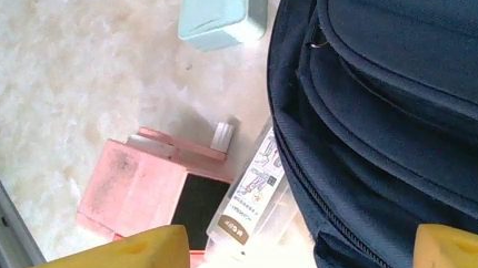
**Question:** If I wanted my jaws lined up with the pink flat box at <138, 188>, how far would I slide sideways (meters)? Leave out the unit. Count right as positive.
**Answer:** -0.095

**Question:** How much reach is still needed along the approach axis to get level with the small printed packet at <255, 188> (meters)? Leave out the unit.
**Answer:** 0.141

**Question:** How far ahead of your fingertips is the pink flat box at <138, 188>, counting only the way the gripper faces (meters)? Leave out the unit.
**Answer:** 0.137

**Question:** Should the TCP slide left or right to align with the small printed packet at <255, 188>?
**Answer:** left

